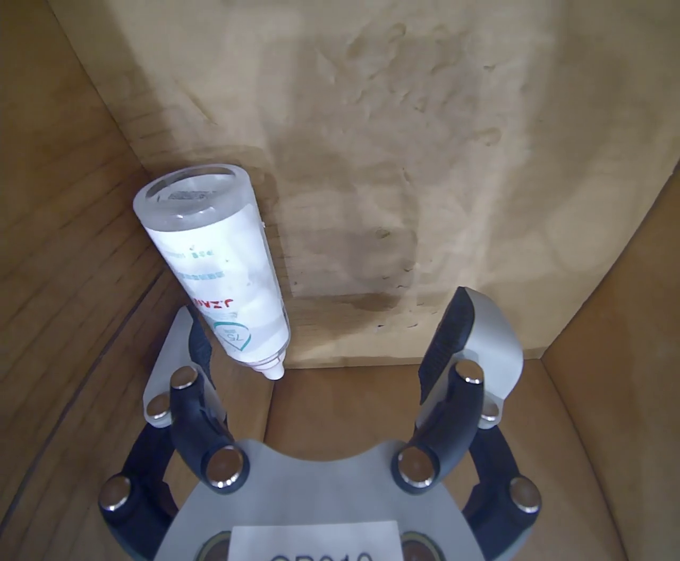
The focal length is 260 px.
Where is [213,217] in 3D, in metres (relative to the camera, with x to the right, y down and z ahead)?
(-0.043, -0.022, 0.093)

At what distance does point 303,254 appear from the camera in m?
0.144

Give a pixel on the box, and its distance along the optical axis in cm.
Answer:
(425,133), 10.0 cm

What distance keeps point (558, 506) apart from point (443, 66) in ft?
0.811

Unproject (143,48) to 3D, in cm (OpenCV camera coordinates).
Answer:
(-6.4, -7.9, 8.0)

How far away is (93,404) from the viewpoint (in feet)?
0.257

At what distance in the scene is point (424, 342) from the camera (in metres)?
0.200

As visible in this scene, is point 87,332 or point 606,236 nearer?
point 87,332

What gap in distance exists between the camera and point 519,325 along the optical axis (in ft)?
0.592

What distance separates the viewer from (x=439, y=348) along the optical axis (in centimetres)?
9.4

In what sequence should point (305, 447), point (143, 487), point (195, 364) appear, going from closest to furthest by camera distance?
1. point (143, 487)
2. point (195, 364)
3. point (305, 447)

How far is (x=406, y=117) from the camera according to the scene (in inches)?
3.81

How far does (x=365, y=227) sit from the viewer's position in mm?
131

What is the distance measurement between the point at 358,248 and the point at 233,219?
6.8 centimetres

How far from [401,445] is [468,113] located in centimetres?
11.6

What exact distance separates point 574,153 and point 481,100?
5.0cm

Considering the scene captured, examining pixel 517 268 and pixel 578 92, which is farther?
pixel 517 268

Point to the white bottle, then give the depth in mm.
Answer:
(213, 266), 102 mm

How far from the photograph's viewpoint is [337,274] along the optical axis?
6.06 inches
